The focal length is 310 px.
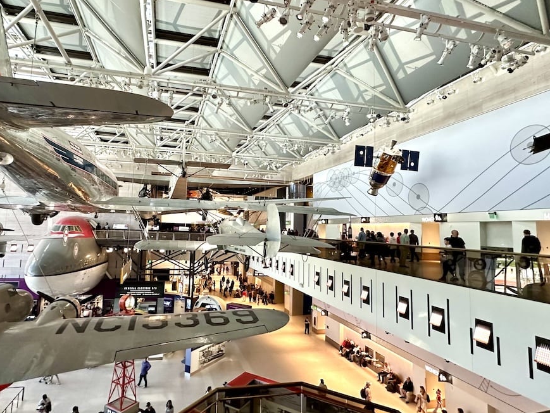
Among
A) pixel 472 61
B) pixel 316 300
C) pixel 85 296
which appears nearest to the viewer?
pixel 472 61

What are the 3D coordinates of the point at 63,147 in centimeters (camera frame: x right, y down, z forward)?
(-461, -127, 619)

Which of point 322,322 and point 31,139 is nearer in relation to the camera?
point 31,139

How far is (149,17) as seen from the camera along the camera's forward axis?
7.04 metres

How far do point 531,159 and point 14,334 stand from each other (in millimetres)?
12673

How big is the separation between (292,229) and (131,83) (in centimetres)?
1633

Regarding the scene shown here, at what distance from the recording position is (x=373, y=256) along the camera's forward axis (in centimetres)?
1010

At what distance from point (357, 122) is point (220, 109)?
269 inches

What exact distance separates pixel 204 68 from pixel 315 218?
1463 centimetres

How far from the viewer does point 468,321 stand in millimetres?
7193

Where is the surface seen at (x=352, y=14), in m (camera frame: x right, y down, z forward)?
(1.29, -3.37, 5.71)

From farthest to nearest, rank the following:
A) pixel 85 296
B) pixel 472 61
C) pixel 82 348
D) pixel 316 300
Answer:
pixel 316 300 → pixel 85 296 → pixel 472 61 → pixel 82 348

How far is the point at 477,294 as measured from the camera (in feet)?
23.0

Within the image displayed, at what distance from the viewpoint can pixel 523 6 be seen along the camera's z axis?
25.8ft

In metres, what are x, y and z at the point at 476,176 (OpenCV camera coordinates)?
(6.36, -0.98, 11.04)

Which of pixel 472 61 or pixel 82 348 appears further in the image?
pixel 472 61

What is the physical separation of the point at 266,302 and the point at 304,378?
1208 centimetres

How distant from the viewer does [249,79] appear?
37.5 feet

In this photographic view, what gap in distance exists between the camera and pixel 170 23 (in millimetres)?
8995

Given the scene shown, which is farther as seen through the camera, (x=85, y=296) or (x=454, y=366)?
(x=85, y=296)

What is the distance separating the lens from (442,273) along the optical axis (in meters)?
7.85

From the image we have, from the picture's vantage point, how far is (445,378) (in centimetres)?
1059

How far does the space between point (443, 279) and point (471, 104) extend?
6.63 meters
